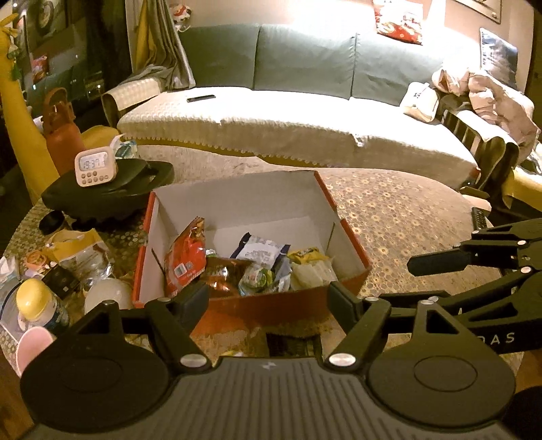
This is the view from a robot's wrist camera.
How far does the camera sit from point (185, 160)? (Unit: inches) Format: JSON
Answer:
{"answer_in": 26}
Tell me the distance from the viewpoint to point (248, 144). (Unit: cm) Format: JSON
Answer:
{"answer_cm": 114}
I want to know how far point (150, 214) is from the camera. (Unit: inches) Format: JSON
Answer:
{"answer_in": 14}
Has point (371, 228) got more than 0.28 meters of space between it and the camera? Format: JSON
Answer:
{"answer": true}
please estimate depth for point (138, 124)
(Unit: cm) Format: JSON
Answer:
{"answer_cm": 117}
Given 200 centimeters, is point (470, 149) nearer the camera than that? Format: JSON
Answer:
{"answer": true}
